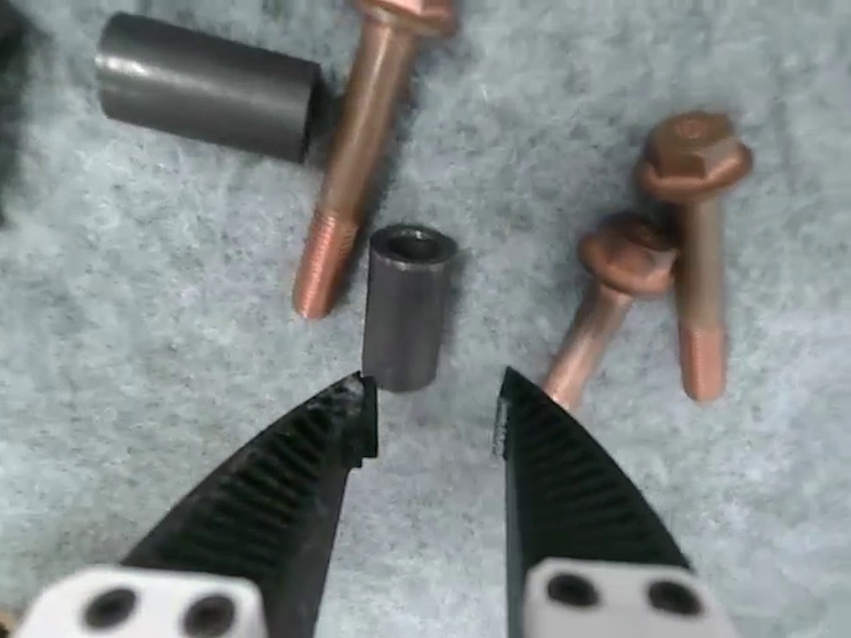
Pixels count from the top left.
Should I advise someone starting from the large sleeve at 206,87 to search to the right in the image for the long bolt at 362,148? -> yes
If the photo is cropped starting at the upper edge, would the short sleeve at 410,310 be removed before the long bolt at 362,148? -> no
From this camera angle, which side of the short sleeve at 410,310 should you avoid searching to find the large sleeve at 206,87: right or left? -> right
